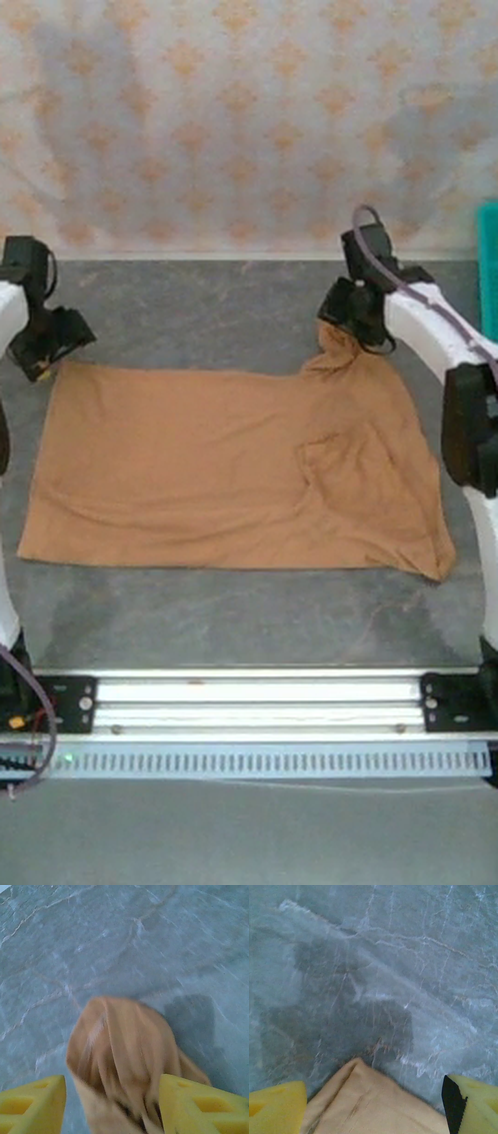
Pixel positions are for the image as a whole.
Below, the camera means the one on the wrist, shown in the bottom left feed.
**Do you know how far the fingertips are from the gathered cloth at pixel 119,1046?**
about 3.3 cm

